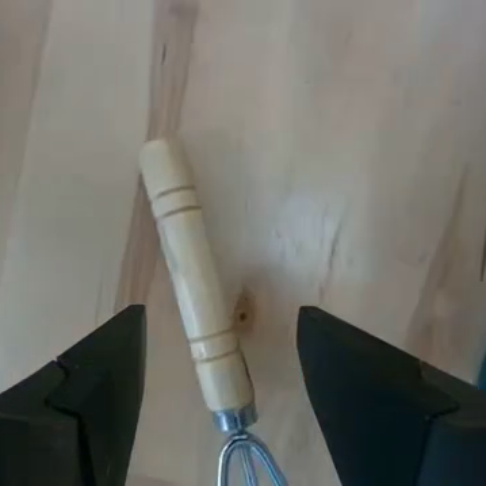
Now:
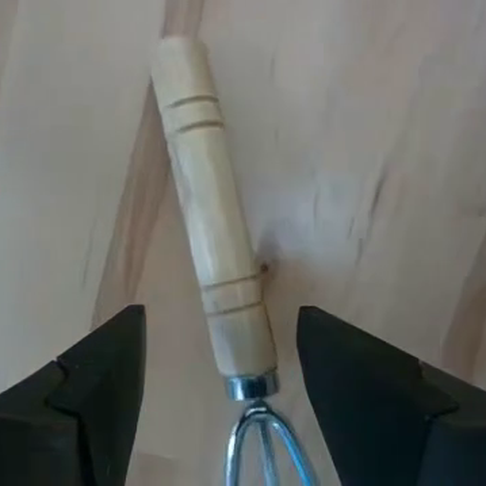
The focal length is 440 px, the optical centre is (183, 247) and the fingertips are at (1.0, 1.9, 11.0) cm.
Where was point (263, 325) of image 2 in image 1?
[240, 369]
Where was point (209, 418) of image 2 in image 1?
[200, 443]
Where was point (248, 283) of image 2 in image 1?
[225, 335]
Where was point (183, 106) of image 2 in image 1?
[167, 196]
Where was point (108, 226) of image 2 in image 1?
[112, 288]
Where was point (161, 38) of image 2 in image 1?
[146, 141]
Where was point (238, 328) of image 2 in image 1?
[220, 372]
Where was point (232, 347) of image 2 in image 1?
[216, 387]
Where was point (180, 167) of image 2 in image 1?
[167, 243]
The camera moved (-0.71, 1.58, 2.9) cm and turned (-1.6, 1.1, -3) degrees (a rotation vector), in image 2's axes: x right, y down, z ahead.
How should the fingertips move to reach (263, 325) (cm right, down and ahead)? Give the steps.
Same point in image 1: (240, 369)
Lens distortion: small
Corrected for the turn = (240, 369) rotated by (1.6, -1.1, 3) degrees = (225, 358)
Parallax in x = 225 - 263 = -38 px
Pixels from centre = 225 - 183 = 42 px
Depth = (focal length * move right - pixels from centre * move ahead) / parallax = (440 * (-0.71) - 42 * 2.9) / (-38) = (-312.4 - 121.8) / (-38) = -434.2 / (-38) = 11.4 cm
Right of the camera = (x - centre x) * depth / focal length = (263 - 183) * 11.4 / 440 = 2.1 cm
Down from the camera = (y - centre y) * depth / focal length = (325 - 247) * 11.4 / 440 = 2.0 cm
From the fingertips = (right, down, depth) - fingertips = (2.1, 2.0, 11.4) - (1.0, 1.9, 11.0) = (1.1, 0.1, 0.4) cm
Between the fingers? yes
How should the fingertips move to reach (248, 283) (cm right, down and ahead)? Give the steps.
Same point in image 1: (225, 335)
Lens distortion: small
Corrected for the turn = (225, 335) rotated by (1.6, -1.1, 3) degrees = (212, 324)
Parallax in y = 324 - 283 = 41 px
Pixels from centre = 324 - 247 = 77 px
Depth = (focal length * move down - pixels from centre * move ahead) / parallax = (440 * 1.58 - 77 * 2.9) / 41 = (695.2 - 223.3) / 41 = 471.9 / 41 = 11.5 cm
Right of the camera = (x - centre x) * depth / focal length = (248 - 183) * 11.5 / 440 = 1.7 cm
Down from the camera = (y - centre y) * depth / focal length = (283 - 247) * 11.5 / 440 = 0.9 cm
From the fingertips = (right, down, depth) - fingertips = (1.7, 0.9, 11.5) - (1.0, 1.9, 11.0) = (0.7, -1.0, 0.5) cm
Between the fingers? maybe
